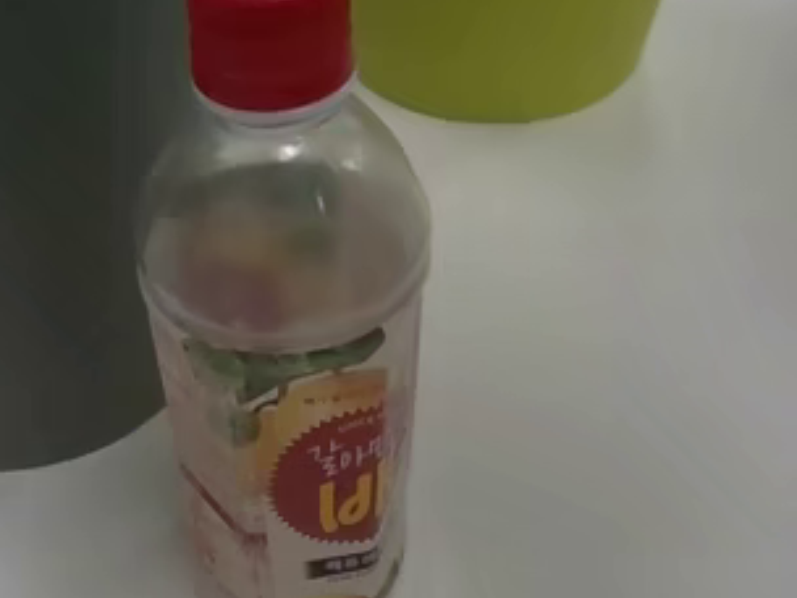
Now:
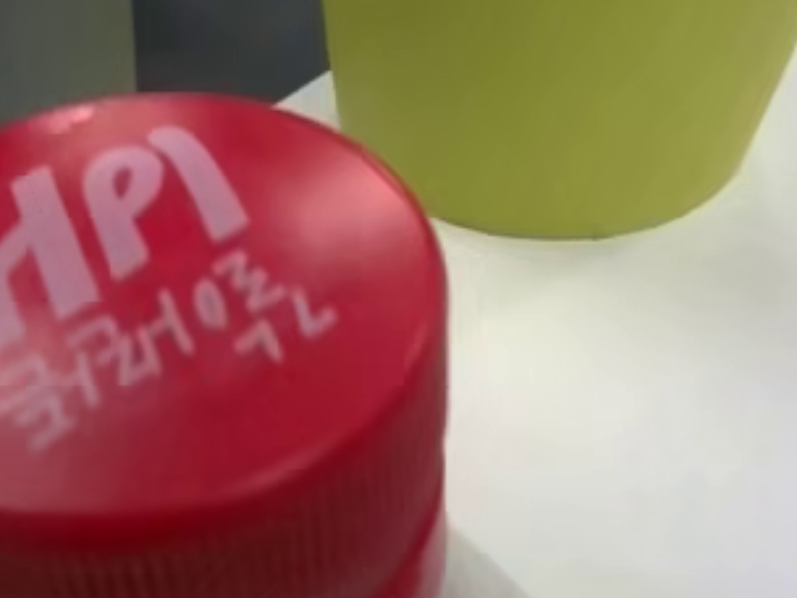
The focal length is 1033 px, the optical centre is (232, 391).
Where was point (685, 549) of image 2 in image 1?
[568, 303]
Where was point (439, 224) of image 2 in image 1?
[414, 109]
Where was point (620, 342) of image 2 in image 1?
[537, 183]
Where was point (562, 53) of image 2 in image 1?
out of view
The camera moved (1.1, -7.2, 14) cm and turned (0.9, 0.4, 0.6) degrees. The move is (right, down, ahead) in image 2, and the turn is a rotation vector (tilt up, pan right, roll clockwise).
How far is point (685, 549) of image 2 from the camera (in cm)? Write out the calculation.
Same point in image 1: (568, 303)
Lens distortion: small
With the camera's turn undone = (568, 303) rotated by (-0.9, -0.4, -0.6) degrees = (559, 316)
Disparity in y = 316 - 549 = -233 px
Pixels from centre = 316 - 391 = -75 px
Depth = (focal length * move down - pixels from centre * move ahead) / disparity = (1033 * (-7.2) - (-75) * 14) / (-233) = (-7437.6 - (-1050)) / (-233) = -6387.6 / (-233) = 27.4 cm
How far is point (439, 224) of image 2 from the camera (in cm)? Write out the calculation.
Same point in image 1: (414, 109)
Lens distortion: small
With the camera's turn undone = (414, 109) rotated by (-0.9, -0.4, -0.6) degrees = (403, 125)
Disparity in y = 125 - 224 = -99 px
Pixels from centre = 125 - 391 = -266 px
Depth = (focal length * move down - pixels from centre * move ahead) / disparity = (1033 * (-7.2) - (-266) * 14) / (-99) = (-7437.6 - (-3724)) / (-99) = -3713.6 / (-99) = 37.5 cm
